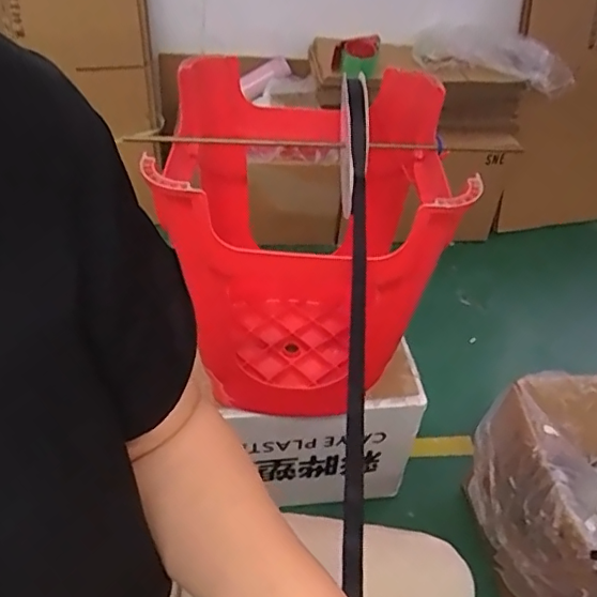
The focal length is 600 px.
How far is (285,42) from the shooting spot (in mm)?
1784

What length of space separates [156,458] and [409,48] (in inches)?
63.78

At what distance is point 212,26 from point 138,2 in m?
0.197

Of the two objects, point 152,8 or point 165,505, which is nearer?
point 165,505

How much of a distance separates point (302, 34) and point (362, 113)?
1228 millimetres

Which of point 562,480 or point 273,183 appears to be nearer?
point 562,480

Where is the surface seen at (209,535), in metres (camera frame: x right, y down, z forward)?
(-0.051, 0.136, 0.342)

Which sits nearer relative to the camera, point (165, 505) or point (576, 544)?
point (165, 505)

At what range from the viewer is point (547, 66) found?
1611 millimetres

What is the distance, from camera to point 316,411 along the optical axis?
0.957 metres

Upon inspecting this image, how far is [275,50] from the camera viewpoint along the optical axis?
1.719 metres

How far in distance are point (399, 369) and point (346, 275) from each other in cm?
19.0

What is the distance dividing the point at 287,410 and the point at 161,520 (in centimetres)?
61.1

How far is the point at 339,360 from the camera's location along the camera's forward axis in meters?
1.030

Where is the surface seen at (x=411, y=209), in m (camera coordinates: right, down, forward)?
(0.171, -0.135, 0.901)

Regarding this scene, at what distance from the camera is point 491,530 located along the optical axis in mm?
1026

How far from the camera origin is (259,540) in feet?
1.096

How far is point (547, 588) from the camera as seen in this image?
866 millimetres

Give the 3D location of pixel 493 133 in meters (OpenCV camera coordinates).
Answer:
(0.517, -0.438, 1.579)

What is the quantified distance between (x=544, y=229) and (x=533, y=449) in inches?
50.63

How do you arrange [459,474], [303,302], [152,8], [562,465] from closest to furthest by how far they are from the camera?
[562,465] < [303,302] < [459,474] < [152,8]

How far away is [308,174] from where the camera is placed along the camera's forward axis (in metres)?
1.682

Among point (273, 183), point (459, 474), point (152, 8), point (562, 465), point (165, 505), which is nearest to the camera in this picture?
point (165, 505)
